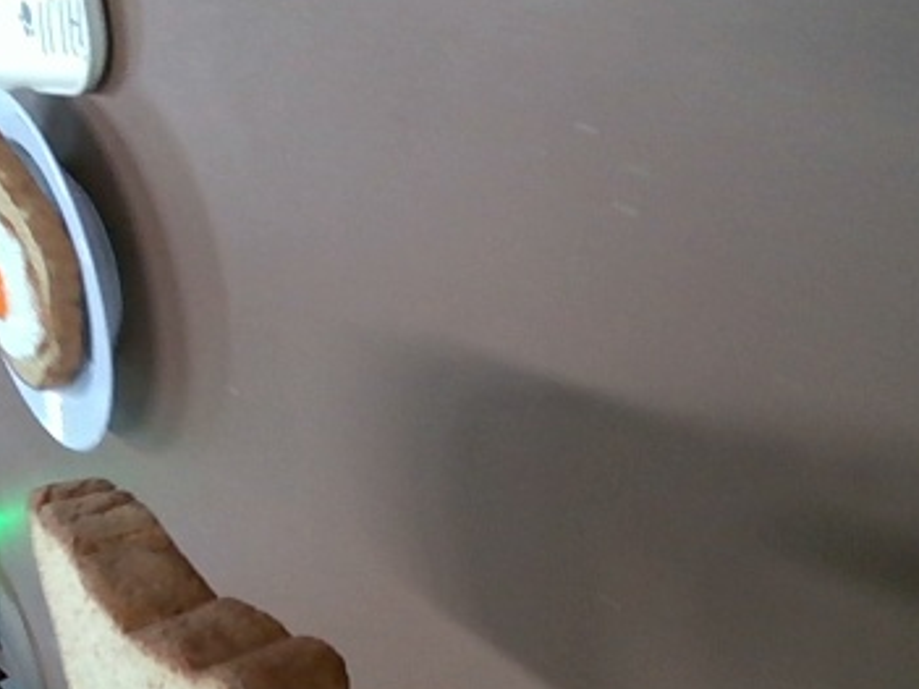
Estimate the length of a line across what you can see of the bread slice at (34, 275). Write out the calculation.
Actual size ~ 13.9 cm
Endpoints: (11, 146), (54, 386)
Apparent size = sqrt((54 - 11)**2 + (386 - 146)**2) = 244 px
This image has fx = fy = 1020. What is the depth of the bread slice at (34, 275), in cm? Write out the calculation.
Depth = focal length * actual size / apparent size = 1020 * 13.9 / 244 = 58.1 cm
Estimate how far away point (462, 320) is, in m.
0.34
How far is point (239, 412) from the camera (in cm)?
50.4
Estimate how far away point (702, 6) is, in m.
0.24
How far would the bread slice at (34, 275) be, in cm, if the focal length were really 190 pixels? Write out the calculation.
Depth = focal length * actual size / apparent size = 190 * 13.9 / 244 = 10.8 cm
